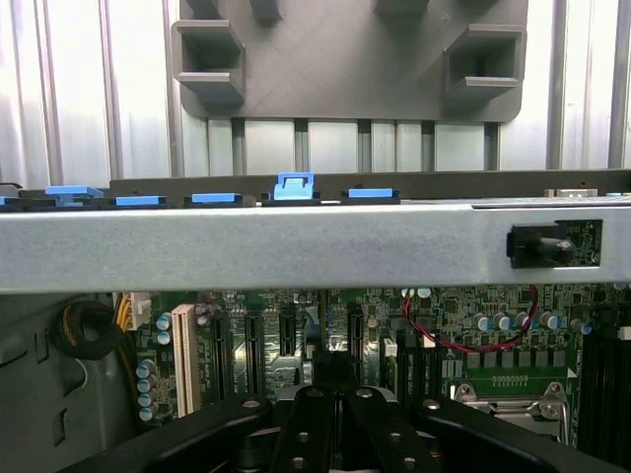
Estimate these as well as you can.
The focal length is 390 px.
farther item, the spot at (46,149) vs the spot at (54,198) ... The spot at (46,149).
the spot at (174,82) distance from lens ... 24.4 centimetres.
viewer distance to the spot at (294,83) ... 23.9 centimetres.
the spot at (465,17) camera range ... 23.4 centimetres.
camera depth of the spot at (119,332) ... 20.0 centimetres.
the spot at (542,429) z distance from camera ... 23.7 centimetres.
